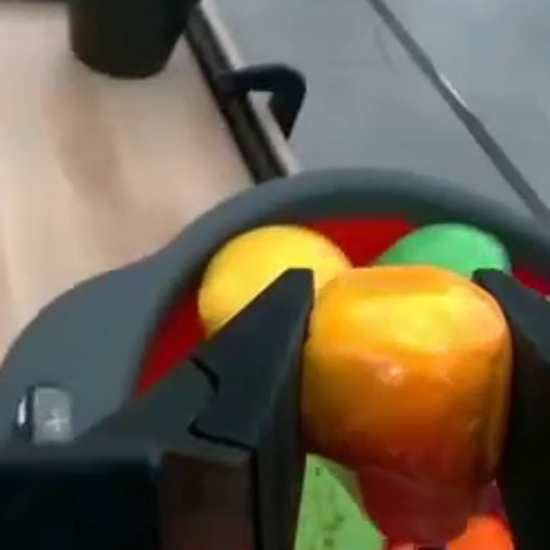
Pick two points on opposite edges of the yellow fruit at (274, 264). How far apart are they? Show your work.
True span ≈ 4.0 cm
Edges: (199, 296), (329, 241)
Span in the image = sqrt((329 - 199)^2 + (296 - 241)^2) = 141 px
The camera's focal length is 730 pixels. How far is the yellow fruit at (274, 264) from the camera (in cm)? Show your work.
Depth = focal length * true span / span in the image = 730 * 4.0 / 141 = 20.7 cm
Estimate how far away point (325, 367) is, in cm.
8.5
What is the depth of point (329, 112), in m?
2.199
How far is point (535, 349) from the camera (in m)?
0.076
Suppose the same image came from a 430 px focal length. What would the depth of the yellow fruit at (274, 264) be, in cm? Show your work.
Depth = focal length * true span / span in the image = 430 * 4.0 / 141 = 12.2 cm
